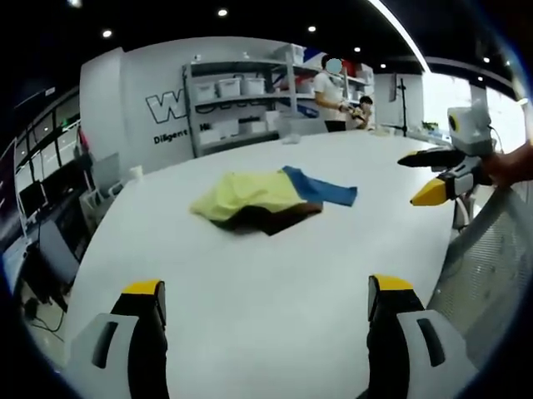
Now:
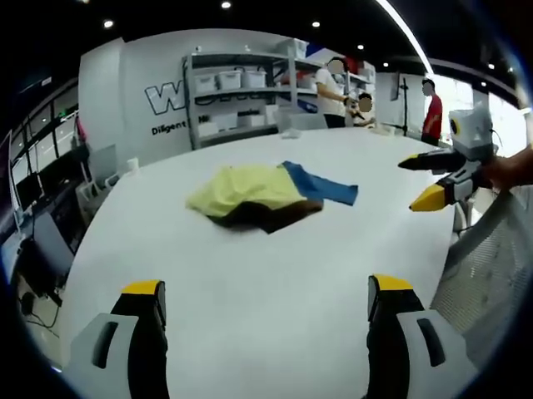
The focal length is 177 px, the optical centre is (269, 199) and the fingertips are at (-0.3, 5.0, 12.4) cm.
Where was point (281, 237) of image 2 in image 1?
[282, 239]
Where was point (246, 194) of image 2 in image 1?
[248, 198]
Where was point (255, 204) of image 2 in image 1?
[256, 208]
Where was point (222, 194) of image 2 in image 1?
[225, 199]
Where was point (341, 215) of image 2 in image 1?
[340, 217]
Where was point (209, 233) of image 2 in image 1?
[212, 237]
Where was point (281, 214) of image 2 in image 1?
[282, 217]
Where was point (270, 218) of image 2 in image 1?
[271, 221]
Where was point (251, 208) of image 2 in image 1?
[253, 211]
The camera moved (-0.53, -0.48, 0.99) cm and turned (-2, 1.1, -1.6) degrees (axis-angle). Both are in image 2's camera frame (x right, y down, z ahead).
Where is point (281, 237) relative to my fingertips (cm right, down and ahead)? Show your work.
Same point in image 1: (282, 239)
Lens distortion: small
With the camera's turn undone = (282, 239) rotated by (2, -1.1, 1.6) degrees = (277, 233)
Parallax in x = 277 − 281 = -4 px, too small to triangulate
Estimated depth ≈ 28.5 cm
Right of the camera = (x − centre x) × depth / focal length = (281 − 269) × 28.5 / 177 = 1.9 cm
Down from the camera = (y − centre y) × depth / focal length = (237 − 199) × 28.5 / 177 = 6.1 cm
Offset = (right, down, depth) − fingertips = (1.9, 6.1, 28.5) − (-0.3, 5.0, 12.4) = (2.2, 1.1, 16.1) cm
Would the fingertips close on that exact spot? no
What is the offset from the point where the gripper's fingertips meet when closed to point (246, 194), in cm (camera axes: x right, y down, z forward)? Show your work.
Same point in image 1: (248, 198)
Lens distortion: small
With the camera's turn undone = (248, 198) rotated by (2, -1.1, 1.6) degrees = (245, 191)
Parallax in y = 191 − 194 = -3 px, too small to triangulate
Estimated depth ≈ 35.9 cm
Right of the camera = (x − centre x) × depth / focal length = (246 − 269) × 35.9 / 177 = -4.7 cm
Down from the camera = (y − centre y) × depth / focal length = (194 − 199) × 35.9 / 177 = -1.0 cm
Offset = (right, down, depth) − fingertips = (-4.7, -1.0, 35.9) − (-0.3, 5.0, 12.4) = (-4.4, -6.0, 23.5) cm
Would the fingertips close on that exact spot? no
